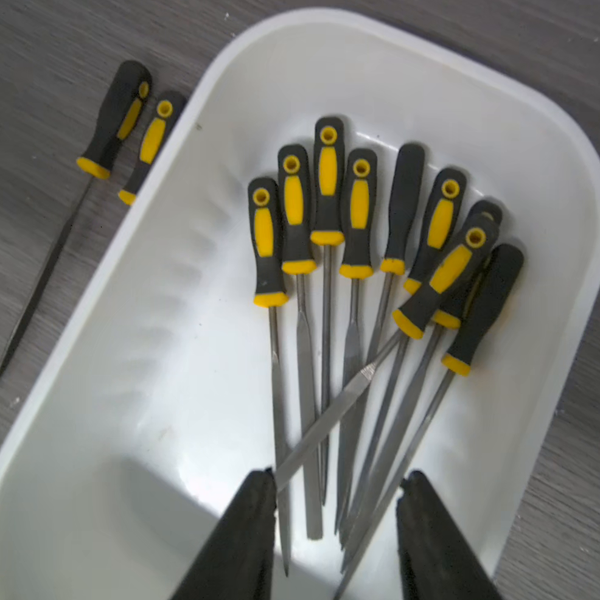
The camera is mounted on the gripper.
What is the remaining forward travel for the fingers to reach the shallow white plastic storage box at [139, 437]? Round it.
3 inches.

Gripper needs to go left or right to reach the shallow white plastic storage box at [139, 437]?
Left.

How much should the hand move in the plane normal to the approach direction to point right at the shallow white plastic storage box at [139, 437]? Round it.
Left by 4 inches; down by 3 inches.

